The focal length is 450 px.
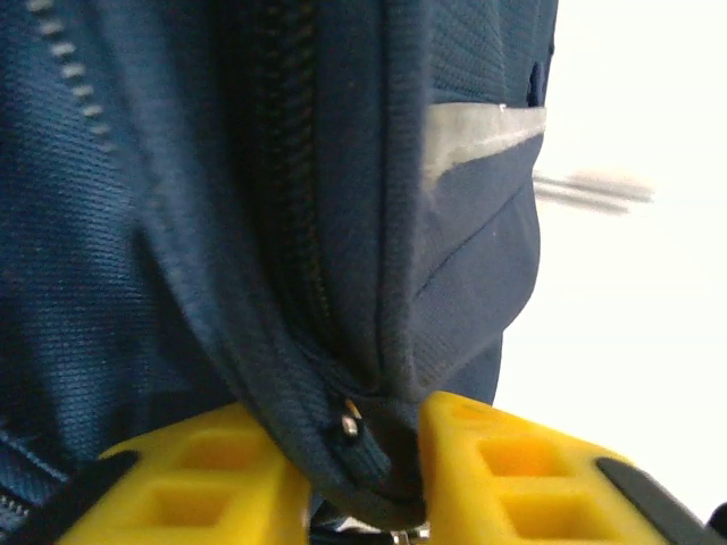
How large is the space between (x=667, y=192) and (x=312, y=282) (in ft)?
2.371

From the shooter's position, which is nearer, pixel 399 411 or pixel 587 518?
pixel 587 518

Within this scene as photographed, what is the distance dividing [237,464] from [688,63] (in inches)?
22.52

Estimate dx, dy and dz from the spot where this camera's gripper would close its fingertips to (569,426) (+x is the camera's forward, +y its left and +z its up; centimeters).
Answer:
(47.8, -26.9, -17.3)

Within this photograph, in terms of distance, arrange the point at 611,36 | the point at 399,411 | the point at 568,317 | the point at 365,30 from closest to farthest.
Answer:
the point at 365,30 < the point at 399,411 < the point at 611,36 < the point at 568,317

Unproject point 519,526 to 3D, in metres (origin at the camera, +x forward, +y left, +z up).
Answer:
(0.058, -0.021, -0.034)

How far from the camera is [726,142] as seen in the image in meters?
0.512

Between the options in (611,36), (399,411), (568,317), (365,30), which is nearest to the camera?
(365,30)

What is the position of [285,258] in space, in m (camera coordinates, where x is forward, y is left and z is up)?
(0.061, 0.010, 0.002)

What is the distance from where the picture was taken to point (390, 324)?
6.7 cm

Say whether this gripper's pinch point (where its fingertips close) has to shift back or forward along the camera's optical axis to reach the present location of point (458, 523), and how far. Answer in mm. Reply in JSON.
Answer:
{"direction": "back", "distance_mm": 37}

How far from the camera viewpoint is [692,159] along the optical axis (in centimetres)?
55.4

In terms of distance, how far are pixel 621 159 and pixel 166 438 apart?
2.248ft

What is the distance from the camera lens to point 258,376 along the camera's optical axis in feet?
0.203

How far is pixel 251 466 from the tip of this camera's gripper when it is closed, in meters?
0.037

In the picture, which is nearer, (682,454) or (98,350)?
(98,350)

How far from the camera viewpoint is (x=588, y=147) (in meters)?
0.612

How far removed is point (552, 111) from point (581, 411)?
39.6cm

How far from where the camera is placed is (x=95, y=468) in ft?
0.198

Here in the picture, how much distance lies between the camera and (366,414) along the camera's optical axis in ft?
0.240

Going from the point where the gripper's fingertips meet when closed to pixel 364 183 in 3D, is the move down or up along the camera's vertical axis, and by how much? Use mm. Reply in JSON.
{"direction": "up", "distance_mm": 41}

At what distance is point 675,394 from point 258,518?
66.4cm

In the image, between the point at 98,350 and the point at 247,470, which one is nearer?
the point at 247,470

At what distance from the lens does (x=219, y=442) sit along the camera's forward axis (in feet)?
0.230

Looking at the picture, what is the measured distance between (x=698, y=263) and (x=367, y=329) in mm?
728

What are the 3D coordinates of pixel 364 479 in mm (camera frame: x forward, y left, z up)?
(73, 0, -35)

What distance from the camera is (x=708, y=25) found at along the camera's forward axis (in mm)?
412
